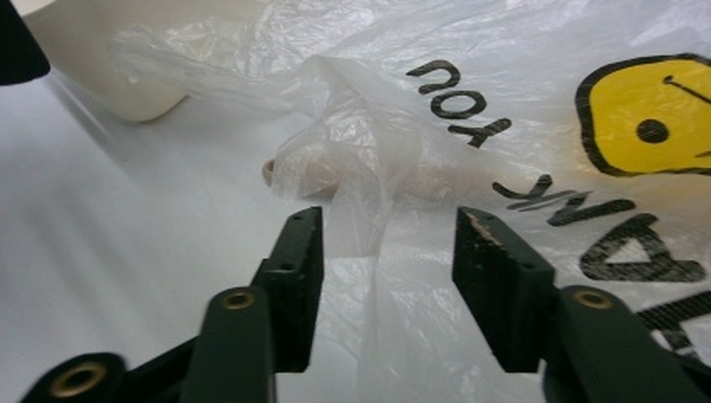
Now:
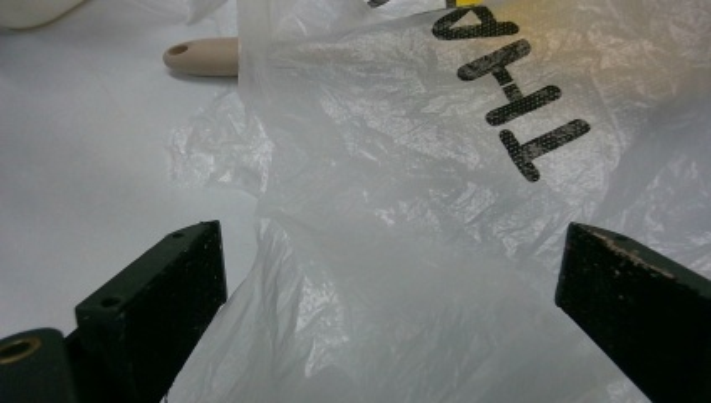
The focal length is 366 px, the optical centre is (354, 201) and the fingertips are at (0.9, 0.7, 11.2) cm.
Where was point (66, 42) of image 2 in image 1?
[177, 137]
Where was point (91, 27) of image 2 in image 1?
[196, 124]
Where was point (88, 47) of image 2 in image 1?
[193, 146]
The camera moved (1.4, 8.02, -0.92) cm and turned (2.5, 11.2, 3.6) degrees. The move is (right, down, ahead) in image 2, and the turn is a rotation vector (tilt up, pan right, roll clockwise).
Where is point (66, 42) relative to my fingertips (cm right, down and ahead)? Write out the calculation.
Same point in image 1: (177, 137)
Lens distortion: small
Without the rotation = (177, 137) rotated by (-2.5, -11.2, -3.6) degrees = (76, 161)
Parallax in y = 161 - 42 = 119 px
Pixels from centre = 161 - 201 = -40 px
Depth = (focal length * move down - pixels from centre * move ahead) / parallax = (366 * 8.02 - (-40) * (-0.92)) / 119 = (2935.32 - 36.8) / 119 = 2898.52 / 119 = 24.4 cm
Right of the camera: about -19.5 cm
Down from the camera: about -10.7 cm
From the fingertips = (right, down, depth) - fingertips = (-19.5, -10.7, 24.4) - (0.9, 0.7, 11.2) = (-20.4, -11.4, 13.2) cm
Is that point where the fingertips would close? no
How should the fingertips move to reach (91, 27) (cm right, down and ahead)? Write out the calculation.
Same point in image 1: (196, 124)
Lens distortion: small
Without the rotation = (196, 124) rotated by (-2.5, -11.2, -3.6) degrees = (99, 146)
Parallax in y = 146 - 27 = 119 px
Pixels from centre = 146 - 201 = -55 px
Depth = (focal length * move down - pixels from centre * move ahead) / parallax = (366 * 8.02 - (-55) * (-0.92)) / 119 = (2935.32 - 50.6) / 119 = 2884.72 / 119 = 24.2 cm
Right of the camera: about -17.6 cm
Down from the camera: about -11.7 cm
From the fingertips = (right, down, depth) - fingertips = (-17.6, -11.7, 24.2) - (0.9, 0.7, 11.2) = (-18.5, -12.4, 13.0) cm
Is that point where the fingertips would close? no
